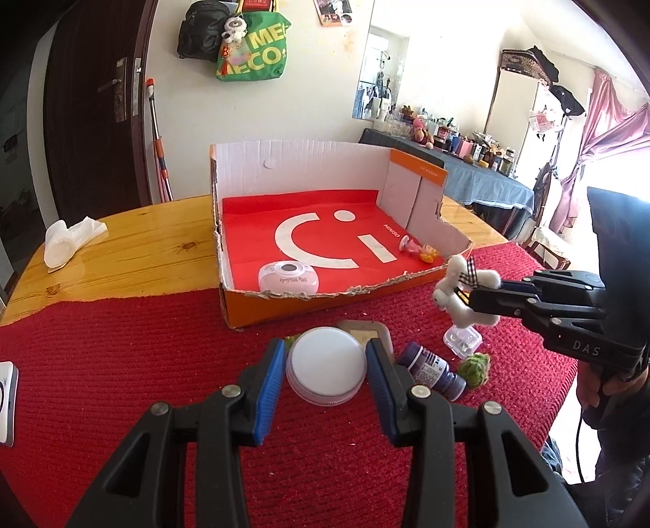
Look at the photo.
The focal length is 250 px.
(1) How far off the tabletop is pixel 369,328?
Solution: Around 17 mm
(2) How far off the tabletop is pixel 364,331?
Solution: Around 18 mm
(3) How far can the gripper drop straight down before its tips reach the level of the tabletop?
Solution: Around 55 mm
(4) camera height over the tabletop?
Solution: Around 167 mm
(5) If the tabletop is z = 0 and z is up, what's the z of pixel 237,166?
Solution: Around 77 mm
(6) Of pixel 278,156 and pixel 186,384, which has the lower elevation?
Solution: Pixel 186,384
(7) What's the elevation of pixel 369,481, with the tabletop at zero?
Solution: Around 0 mm
